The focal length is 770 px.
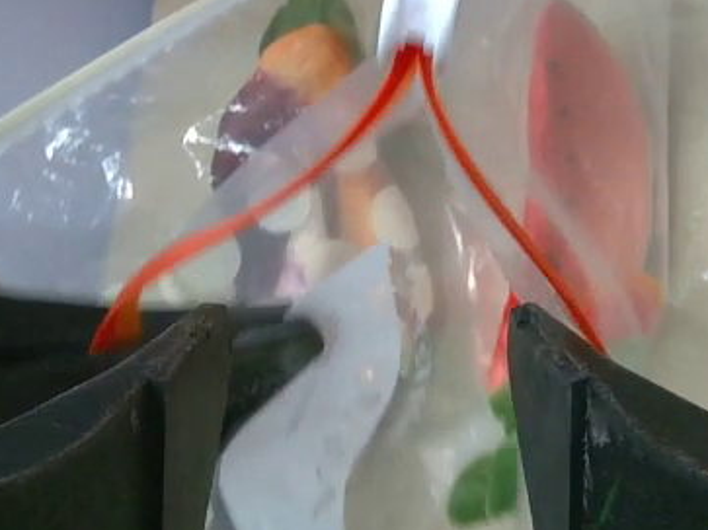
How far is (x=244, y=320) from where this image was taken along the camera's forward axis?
17.1 centimetres

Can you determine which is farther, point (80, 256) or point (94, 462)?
point (80, 256)

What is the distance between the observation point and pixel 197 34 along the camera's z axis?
0.353m

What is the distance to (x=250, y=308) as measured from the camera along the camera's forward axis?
0.177 meters

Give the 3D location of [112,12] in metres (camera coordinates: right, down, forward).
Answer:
(-0.196, -0.204, 0.615)

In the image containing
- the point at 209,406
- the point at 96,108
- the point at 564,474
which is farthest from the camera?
the point at 96,108

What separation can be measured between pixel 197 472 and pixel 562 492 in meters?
0.057

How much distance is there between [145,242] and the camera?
0.354 metres

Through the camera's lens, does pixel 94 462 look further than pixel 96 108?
No

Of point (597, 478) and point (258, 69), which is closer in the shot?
point (597, 478)

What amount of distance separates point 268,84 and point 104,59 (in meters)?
0.073

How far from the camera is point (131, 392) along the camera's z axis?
3.90 inches

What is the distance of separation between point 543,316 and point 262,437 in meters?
0.086

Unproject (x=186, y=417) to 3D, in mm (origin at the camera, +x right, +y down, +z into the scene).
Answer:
(-25, 23, 117)

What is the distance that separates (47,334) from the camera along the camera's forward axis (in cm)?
14.0

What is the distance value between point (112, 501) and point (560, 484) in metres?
0.063

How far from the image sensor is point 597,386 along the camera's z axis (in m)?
0.100

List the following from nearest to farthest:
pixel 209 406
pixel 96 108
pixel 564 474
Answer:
pixel 564 474 → pixel 209 406 → pixel 96 108

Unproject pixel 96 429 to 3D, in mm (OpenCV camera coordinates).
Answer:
(-29, 18, 87)

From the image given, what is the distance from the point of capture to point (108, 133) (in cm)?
34.8

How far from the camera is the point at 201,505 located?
129mm

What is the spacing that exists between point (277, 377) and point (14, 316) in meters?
0.060

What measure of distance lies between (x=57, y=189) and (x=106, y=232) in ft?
0.092
